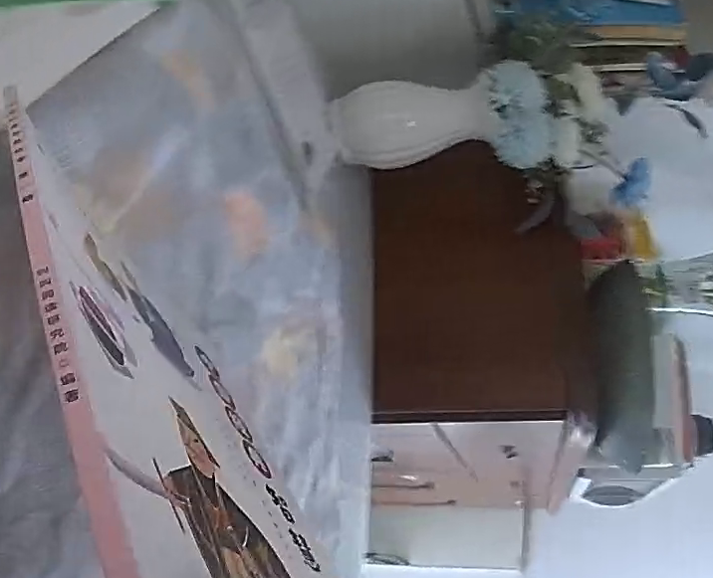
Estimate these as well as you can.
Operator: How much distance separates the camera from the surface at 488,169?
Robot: 71.6 cm.
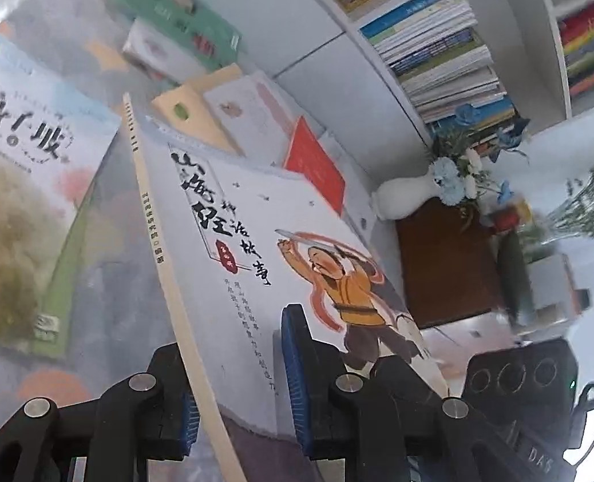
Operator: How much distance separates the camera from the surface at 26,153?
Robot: 19.5 cm.
